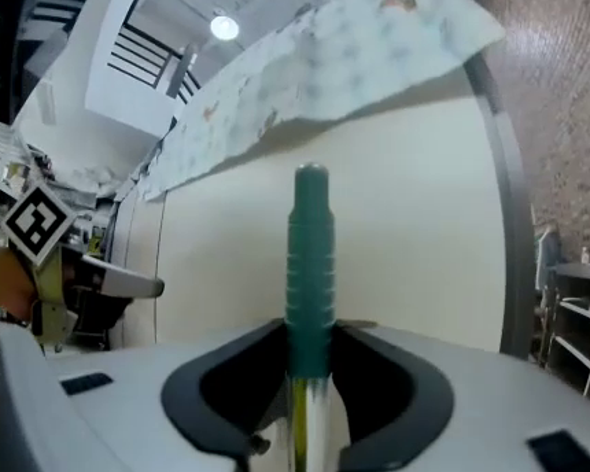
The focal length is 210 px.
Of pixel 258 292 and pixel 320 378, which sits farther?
pixel 258 292

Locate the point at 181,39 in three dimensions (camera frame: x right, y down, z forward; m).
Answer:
(-2.016, -3.263, 2.403)

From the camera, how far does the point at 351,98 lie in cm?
25.8

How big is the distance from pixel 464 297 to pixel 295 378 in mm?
189

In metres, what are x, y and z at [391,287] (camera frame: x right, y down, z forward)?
(0.109, 0.060, 0.220)

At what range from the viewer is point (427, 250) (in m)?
0.200

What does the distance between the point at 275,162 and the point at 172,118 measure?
297.0 cm

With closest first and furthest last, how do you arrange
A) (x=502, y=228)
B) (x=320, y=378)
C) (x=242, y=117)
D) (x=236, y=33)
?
(x=320, y=378)
(x=502, y=228)
(x=242, y=117)
(x=236, y=33)

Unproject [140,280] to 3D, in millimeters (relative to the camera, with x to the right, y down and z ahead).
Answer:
(-179, 55, 213)

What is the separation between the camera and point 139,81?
1.882 m

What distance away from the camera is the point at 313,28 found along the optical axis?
328 mm

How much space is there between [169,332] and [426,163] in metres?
0.771

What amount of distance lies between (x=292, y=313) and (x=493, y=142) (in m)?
0.265

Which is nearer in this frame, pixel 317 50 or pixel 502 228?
pixel 502 228

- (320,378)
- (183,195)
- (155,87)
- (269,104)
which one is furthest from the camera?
(155,87)

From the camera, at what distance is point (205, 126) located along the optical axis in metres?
0.565

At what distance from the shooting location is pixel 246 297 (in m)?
0.363

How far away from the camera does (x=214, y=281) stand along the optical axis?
1.419 feet

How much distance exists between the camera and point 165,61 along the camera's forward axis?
2.147 meters

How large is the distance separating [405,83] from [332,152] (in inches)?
5.45

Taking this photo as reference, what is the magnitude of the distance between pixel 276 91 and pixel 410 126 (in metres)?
0.256

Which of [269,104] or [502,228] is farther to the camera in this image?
[269,104]

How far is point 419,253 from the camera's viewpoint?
20.5 cm
